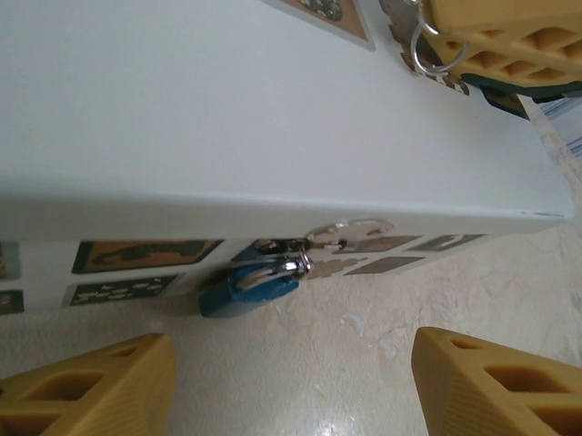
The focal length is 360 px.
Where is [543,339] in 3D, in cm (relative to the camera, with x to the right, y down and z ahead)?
(18.5, 9.0, 25.4)

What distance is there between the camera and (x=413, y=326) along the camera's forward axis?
0.18m

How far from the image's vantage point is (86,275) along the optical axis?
8.0 cm

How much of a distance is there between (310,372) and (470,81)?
12.3 cm

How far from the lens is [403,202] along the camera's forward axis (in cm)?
7.9

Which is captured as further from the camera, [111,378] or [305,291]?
[305,291]

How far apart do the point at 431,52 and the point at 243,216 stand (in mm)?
87

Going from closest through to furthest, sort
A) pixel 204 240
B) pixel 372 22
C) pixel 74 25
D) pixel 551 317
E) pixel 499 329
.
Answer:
pixel 74 25 < pixel 204 240 < pixel 372 22 < pixel 499 329 < pixel 551 317

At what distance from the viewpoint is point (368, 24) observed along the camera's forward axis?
0.321ft

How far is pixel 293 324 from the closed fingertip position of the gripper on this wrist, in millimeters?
52

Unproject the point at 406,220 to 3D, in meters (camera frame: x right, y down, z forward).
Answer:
(0.029, 0.001, 0.087)

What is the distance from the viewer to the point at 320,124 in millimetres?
71

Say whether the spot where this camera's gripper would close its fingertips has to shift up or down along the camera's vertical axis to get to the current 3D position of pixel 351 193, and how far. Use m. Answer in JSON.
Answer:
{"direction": "up", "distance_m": 0.039}

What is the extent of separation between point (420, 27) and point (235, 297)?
9.1 centimetres

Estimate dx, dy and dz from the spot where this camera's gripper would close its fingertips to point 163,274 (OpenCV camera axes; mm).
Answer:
(-34, -18, 0)

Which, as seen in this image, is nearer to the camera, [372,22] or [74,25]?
[74,25]

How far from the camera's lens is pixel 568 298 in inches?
12.10

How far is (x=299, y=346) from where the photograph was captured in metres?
0.14

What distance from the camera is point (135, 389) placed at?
0.07 meters

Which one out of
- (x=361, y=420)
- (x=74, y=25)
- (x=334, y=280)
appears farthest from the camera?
(x=334, y=280)

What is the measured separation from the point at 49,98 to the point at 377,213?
0.200 feet

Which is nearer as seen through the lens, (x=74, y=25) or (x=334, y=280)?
(x=74, y=25)

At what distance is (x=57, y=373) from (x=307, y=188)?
0.06m

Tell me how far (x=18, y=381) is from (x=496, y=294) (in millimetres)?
264

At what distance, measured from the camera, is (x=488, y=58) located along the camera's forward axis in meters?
0.11

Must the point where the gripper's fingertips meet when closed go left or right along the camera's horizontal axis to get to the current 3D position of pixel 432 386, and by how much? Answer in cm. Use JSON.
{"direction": "right", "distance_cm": 3.3}

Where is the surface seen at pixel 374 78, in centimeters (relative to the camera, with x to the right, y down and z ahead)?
(2.2, -3.5, 8.9)
